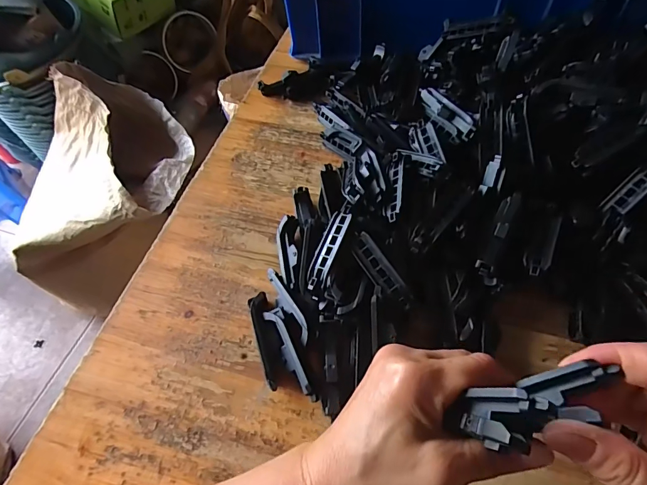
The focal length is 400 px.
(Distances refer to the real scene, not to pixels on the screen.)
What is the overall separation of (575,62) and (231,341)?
1.214ft

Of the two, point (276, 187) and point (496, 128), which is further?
point (276, 187)

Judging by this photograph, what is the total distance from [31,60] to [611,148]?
3.872 feet

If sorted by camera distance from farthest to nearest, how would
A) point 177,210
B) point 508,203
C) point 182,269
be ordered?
point 177,210
point 182,269
point 508,203

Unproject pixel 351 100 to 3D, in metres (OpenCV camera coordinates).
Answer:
(0.031, -0.157, 0.446)

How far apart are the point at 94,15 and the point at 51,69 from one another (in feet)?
1.23

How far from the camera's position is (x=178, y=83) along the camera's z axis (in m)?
1.27

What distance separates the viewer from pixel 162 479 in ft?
0.88

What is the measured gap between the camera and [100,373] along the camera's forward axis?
1.023 feet

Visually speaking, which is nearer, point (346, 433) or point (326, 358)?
point (346, 433)

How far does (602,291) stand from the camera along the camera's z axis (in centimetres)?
30.6

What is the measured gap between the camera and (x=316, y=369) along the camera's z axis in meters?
0.29

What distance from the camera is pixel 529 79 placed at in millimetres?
352

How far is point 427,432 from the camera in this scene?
182mm

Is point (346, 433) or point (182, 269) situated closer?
point (346, 433)

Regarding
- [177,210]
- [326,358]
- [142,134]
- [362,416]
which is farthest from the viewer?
[142,134]

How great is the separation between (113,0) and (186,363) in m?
1.12

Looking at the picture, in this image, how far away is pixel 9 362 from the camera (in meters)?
1.09

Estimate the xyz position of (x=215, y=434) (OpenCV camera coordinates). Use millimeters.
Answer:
(-75, 134, 281)

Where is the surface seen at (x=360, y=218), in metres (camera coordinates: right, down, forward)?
(0.030, -0.020, 0.330)

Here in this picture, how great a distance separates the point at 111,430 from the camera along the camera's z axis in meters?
0.29

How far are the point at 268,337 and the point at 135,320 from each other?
11.8cm

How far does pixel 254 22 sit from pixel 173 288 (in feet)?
3.90
